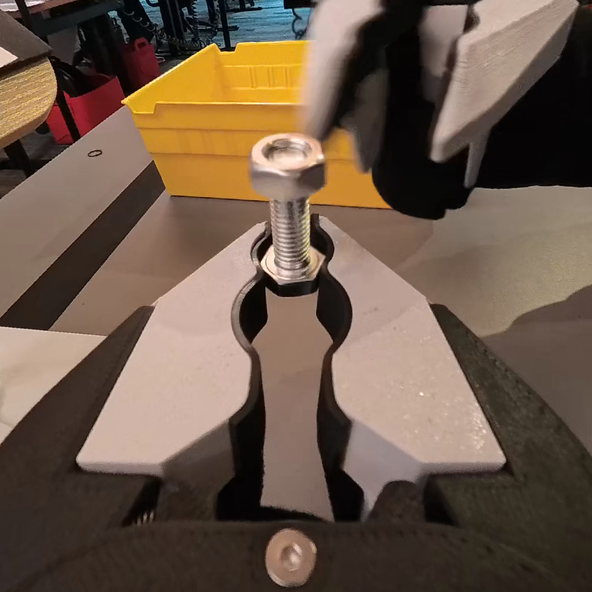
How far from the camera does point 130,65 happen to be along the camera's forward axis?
299.0 cm

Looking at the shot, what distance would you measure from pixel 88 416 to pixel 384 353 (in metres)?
0.054

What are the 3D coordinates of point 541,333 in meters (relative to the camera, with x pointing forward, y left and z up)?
(0.271, -0.157, -0.023)

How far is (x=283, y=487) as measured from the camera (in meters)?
0.216

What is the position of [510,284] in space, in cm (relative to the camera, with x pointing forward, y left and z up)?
(30.5, -15.5, 1.0)

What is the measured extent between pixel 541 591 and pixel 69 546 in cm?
5.7

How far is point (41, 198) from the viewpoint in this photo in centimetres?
45.7

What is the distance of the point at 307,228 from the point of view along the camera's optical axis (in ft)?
0.344

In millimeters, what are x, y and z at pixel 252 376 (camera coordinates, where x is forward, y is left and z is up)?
(78, 8, -14)

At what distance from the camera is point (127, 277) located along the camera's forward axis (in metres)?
0.345

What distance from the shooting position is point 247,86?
521 millimetres

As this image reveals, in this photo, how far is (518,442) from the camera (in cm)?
6.8

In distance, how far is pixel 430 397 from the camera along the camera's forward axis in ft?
0.245

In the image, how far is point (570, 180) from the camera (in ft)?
0.791

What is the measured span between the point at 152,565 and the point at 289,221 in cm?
7.1
